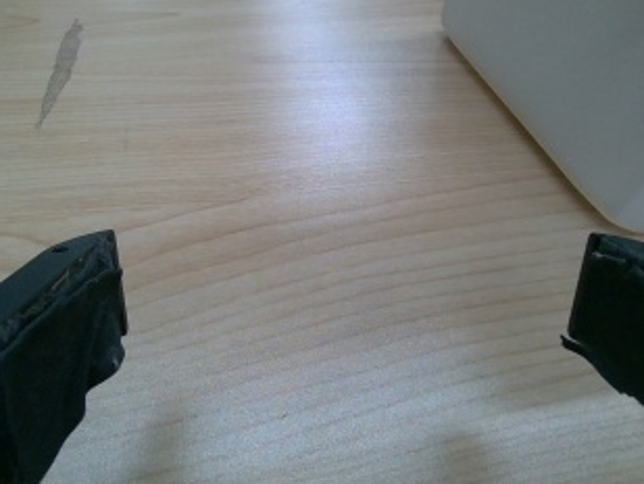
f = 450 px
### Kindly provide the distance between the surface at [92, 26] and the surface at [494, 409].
The surface at [494, 409] lies at a distance from the surface at [92, 26] of about 254 millimeters.

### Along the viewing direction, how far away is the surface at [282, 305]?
From the lens, the surface at [282, 305] is about 133 millimeters away.

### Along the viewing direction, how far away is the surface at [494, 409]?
In camera coordinates, the surface at [494, 409] has a depth of 119 millimeters.

